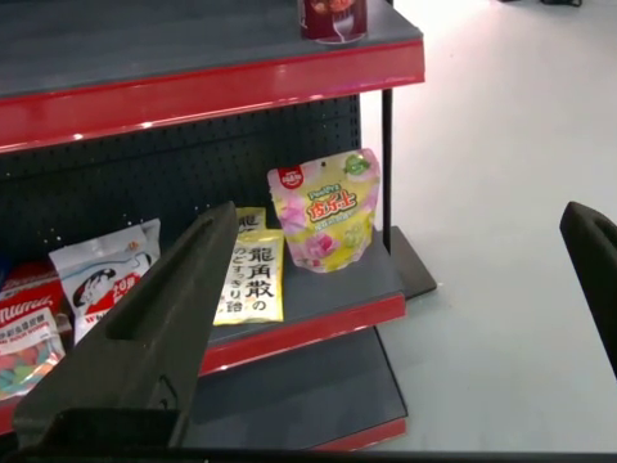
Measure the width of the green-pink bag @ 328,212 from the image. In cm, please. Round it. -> Probably around 16cm.
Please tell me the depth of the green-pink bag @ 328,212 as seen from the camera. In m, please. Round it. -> That's 0.67m.
